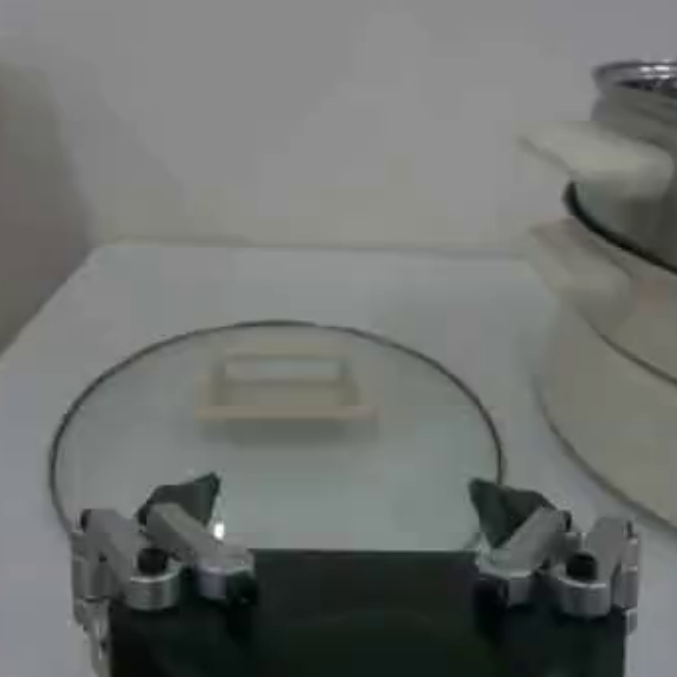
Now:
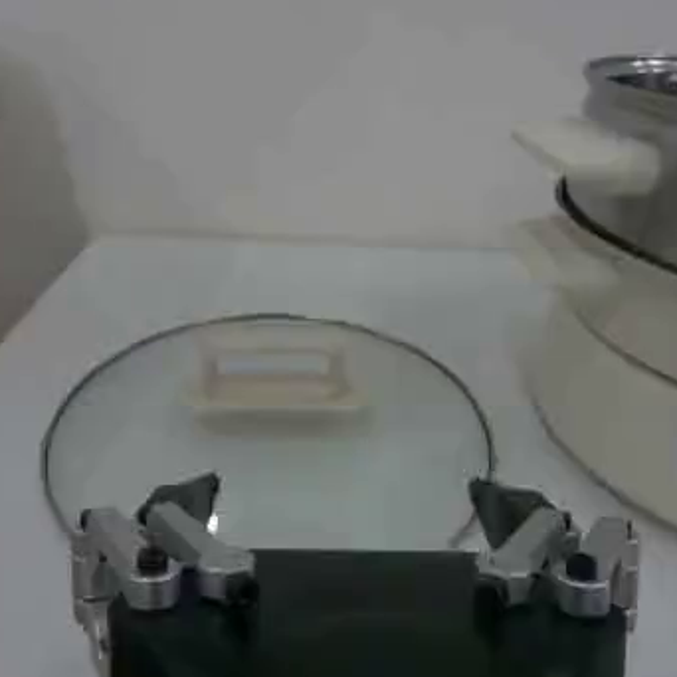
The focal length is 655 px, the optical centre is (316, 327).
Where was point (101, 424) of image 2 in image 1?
[108, 431]
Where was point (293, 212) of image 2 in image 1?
[298, 219]
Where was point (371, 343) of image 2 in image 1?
[377, 349]
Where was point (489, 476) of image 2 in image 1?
[498, 481]
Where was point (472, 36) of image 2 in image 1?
[477, 43]
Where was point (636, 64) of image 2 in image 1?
[643, 69]
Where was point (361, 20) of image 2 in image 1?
[366, 27]
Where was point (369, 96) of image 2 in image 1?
[374, 102]
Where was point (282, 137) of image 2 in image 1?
[287, 144]
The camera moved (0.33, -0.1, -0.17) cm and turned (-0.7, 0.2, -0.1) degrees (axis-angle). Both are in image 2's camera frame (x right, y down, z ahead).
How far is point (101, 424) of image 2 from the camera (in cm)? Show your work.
Same point in image 1: (108, 431)
Lens distortion: small
With the camera's turn undone = (108, 431) rotated by (0.7, -0.2, 0.1) degrees = (106, 423)
Disparity in x = 106 − 101 = 5 px, too small to triangulate
Depth ≈ 43.5 cm
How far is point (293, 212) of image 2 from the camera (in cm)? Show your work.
Same point in image 1: (298, 219)
Lens distortion: small
With the camera's turn undone = (298, 219) rotated by (0.7, -0.2, 0.1) degrees = (296, 211)
Disparity in x = 296 − 293 = 3 px, too small to triangulate
Depth ≈ 70.6 cm
